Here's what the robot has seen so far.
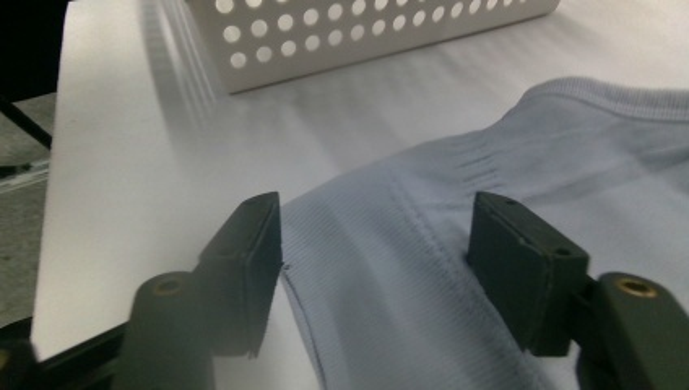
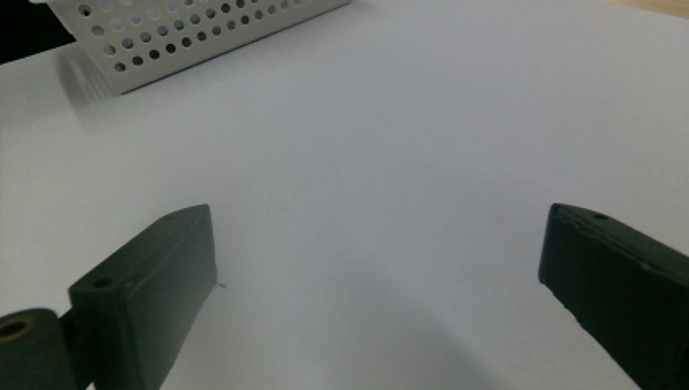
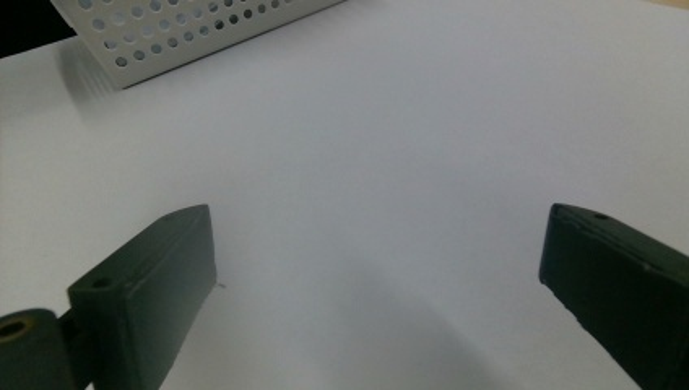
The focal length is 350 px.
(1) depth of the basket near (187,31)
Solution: I'd estimate 308 mm.
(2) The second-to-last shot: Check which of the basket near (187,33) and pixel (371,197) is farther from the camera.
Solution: The basket near (187,33) is farther.
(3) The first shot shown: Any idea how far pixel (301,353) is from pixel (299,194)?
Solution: It's about 75 mm.
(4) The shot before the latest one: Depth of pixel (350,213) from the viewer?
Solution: 189 mm or so.
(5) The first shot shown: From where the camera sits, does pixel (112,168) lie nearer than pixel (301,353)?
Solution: No
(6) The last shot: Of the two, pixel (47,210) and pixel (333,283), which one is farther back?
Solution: Looks like pixel (47,210).
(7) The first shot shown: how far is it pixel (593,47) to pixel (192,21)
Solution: Around 298 mm, point to point.
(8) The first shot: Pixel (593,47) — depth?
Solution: I'd estimate 246 mm.
